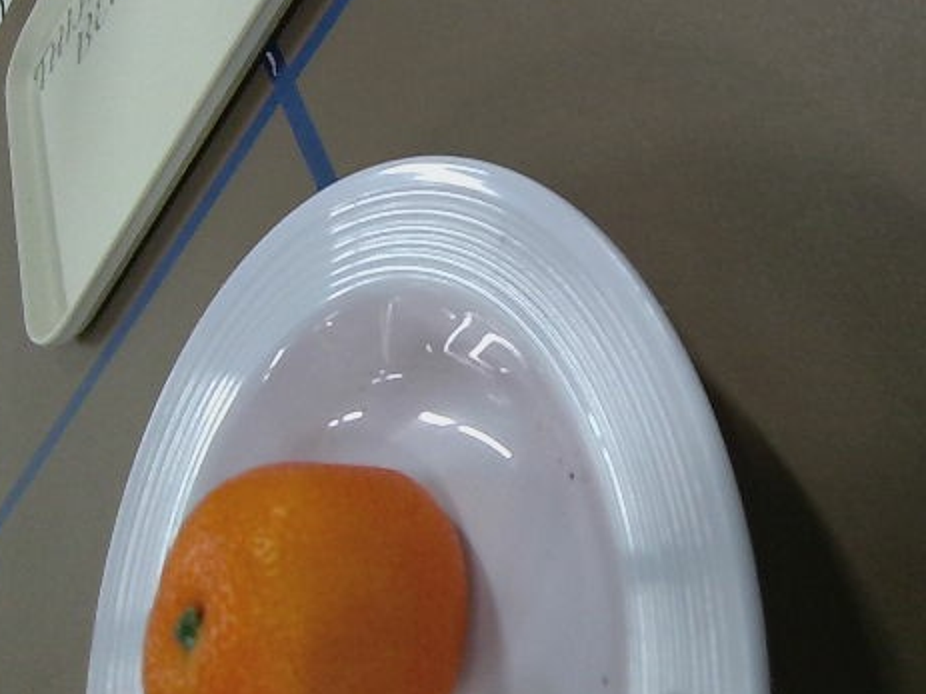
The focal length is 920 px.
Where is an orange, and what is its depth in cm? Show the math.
Position in the image: (309, 611)
Edge pixels: (157, 598), (467, 598)
Size in the image = 467 - 157 = 310 px
Actual size ≈ 6.6 cm
Distance from the camera = focal length · actual size / size in the image = 920 · 6.6 / 310 = 19.6 cm
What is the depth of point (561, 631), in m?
0.190
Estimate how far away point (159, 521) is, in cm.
26.4
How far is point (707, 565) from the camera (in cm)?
14.1
